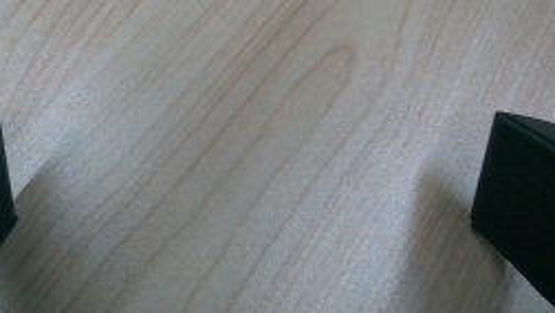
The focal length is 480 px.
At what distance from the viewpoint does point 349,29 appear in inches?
4.61

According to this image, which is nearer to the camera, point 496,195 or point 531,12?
point 496,195

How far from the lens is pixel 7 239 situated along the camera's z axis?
88mm

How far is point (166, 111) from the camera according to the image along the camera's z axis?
0.103 metres

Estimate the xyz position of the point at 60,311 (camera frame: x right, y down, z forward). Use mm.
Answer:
(-41, 29, 86)

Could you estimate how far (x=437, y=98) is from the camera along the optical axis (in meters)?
0.114

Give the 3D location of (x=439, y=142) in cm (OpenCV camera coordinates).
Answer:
(3.4, -0.3, 11.0)

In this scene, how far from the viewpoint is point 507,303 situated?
10.0 centimetres

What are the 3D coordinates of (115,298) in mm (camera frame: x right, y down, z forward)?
(-31, 27, 89)

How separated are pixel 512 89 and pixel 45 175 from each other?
0.106 metres

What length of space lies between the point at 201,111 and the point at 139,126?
14 millimetres

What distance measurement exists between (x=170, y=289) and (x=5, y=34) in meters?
0.071

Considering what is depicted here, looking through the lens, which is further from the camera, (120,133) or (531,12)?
(531,12)

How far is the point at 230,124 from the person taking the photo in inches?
4.10

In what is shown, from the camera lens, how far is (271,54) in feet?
0.366

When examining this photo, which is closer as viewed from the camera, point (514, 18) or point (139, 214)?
point (139, 214)

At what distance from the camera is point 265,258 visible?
0.096 m

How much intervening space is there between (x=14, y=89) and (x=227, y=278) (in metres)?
0.063

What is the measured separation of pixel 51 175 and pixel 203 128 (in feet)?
0.110

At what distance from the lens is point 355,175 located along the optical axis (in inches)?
4.11
